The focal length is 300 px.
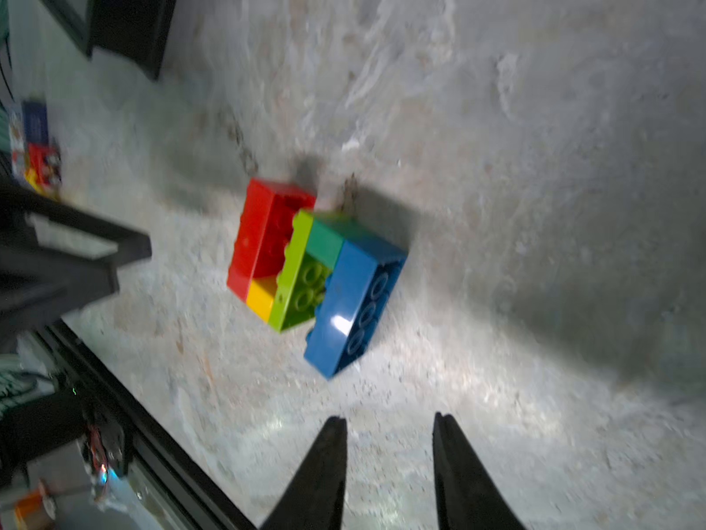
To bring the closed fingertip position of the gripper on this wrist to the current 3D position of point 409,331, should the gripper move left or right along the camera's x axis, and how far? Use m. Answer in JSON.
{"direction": "right", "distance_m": 0.019}

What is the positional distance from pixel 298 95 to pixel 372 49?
4.8 cm

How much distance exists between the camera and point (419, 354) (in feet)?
0.487

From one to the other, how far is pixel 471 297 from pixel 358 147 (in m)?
0.089

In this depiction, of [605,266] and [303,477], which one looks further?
[605,266]

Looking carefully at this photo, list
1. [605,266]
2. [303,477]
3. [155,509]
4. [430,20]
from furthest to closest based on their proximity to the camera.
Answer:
[155,509], [430,20], [605,266], [303,477]

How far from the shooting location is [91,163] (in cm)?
30.6

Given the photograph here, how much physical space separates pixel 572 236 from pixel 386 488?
0.162 metres

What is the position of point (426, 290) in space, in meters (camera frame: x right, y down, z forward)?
(0.036, 0.012, 0.142)

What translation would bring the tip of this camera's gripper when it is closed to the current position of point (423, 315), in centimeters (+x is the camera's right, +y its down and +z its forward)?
(2.5, -2.7, 4.9)

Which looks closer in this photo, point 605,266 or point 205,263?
point 605,266

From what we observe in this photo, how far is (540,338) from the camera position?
0.116 meters

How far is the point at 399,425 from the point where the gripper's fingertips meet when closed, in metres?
0.077

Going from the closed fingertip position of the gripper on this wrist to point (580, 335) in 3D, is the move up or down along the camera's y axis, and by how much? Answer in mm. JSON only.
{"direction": "up", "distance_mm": 24}

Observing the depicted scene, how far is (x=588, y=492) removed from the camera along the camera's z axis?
113 millimetres

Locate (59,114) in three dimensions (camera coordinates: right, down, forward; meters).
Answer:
(-0.296, -0.143, 0.333)

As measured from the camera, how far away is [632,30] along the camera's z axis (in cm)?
9.0

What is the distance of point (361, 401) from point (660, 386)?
0.135 m

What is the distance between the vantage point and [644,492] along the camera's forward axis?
0.334 feet

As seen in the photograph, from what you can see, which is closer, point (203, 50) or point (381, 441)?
point (381, 441)

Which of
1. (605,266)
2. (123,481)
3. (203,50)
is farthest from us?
(123,481)

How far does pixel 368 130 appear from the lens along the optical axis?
0.148 metres

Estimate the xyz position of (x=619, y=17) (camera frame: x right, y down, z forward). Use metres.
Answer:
(0.090, -0.078, 0.091)

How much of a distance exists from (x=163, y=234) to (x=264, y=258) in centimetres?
14.1

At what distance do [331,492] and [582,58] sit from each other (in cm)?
15.3

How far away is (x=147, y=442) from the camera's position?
1.097 feet

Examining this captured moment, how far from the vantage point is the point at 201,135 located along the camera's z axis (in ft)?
0.714
